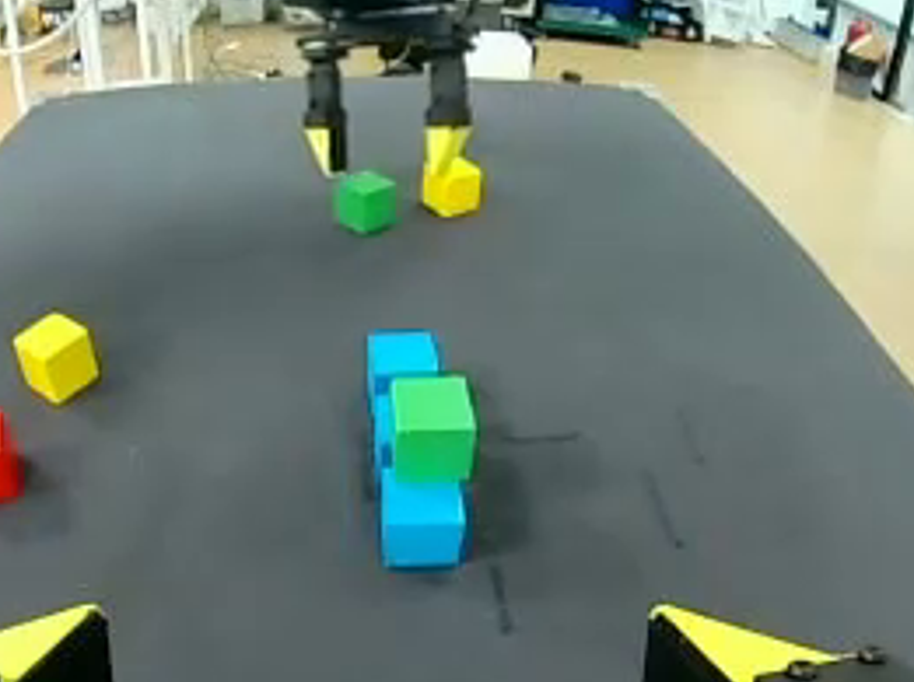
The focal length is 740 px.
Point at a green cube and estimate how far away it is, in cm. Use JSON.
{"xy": [432, 410], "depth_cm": 27.9}
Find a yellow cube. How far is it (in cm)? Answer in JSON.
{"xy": [57, 365], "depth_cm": 34.7}
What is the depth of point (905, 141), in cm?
308.1
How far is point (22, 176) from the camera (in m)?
0.57
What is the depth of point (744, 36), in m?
4.00
